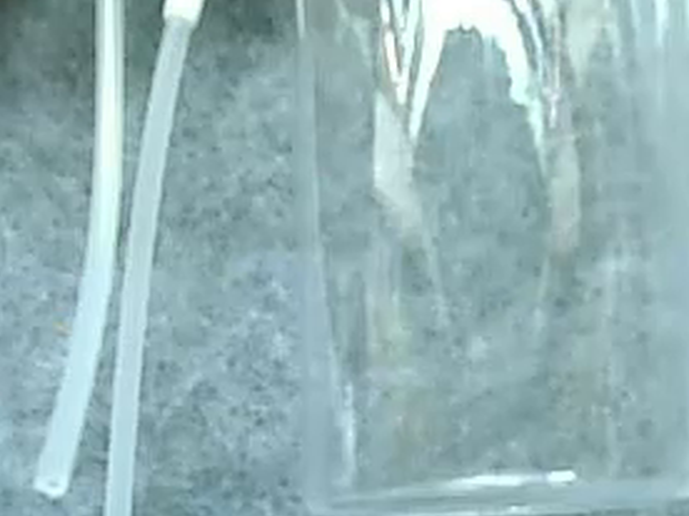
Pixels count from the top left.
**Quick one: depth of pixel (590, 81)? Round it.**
It's roughly 15 cm from the lens.

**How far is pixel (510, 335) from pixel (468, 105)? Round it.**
My estimate is 3 cm.

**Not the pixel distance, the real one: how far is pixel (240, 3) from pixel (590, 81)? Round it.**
Roughly 5 cm in a straight line.

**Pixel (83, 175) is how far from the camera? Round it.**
Close to 15 cm.

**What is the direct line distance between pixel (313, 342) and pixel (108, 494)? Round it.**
Estimated: 3 cm.

